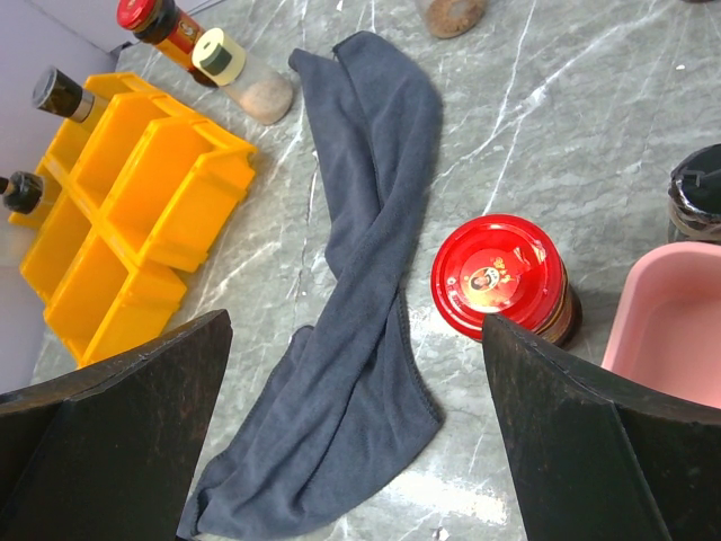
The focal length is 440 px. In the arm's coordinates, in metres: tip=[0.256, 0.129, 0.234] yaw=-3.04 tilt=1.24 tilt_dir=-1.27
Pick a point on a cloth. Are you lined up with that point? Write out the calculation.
Cloth: at (344, 414)
Going straight down, the gripper lands at: (517, 370)
Error right in the picture ≈ -0.148 m
Error up in the picture ≈ -0.032 m
Picture right, in the arm's axes = (cos(yaw), sin(yaw)) = (cos(-3.04), sin(-3.04)) = (-0.995, -0.101)
Picture up, in the arm's axes = (-sin(yaw), cos(yaw)) = (0.101, -0.995)
Move = error right × picture right + error up × picture up = -0.148 × (-0.995, -0.101) + (-0.032) × (0.101, -0.995) = (0.144, 0.047) m
New position = tip + move = (0.256, 0.129) + (0.144, 0.047) = (0.400, 0.176) m
Distance to move = √(0.144² + 0.047²) = 0.151 m
Lined up (within 0.02 m)? 0.151 ≥ 0.02, so no
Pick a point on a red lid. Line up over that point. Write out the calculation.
Red lid: at (499, 264)
Going straight down, the gripper lands at: (517, 370)
Error right in the picture ≈ 0.028 m (as if seen from straight overhead; perspective puts the point's pixel left of the landing spot)
Error up in the picture ≈ 0.041 m
Picture right, in the arm's axes = (cos(yaw), sin(yaw)) = (cos(-3.04), sin(-3.04)) = (-0.995, -0.101)
Picture up, in the arm's axes = (-sin(yaw), cos(yaw)) = (0.101, -0.995)
Move = error right × picture right + error up × picture up = 0.028 × (-0.995, -0.101) + 0.041 × (0.101, -0.995) = (-0.024, -0.044) m
New position = tip + move = (0.256, 0.129) + (-0.024, -0.044) = (0.232, 0.085) m
Distance to move = √((-0.024)² + (-0.044)²) = 0.050 m
Lined up before moving (within 0.02 m)? 0.050 ≥ 0.02, so no
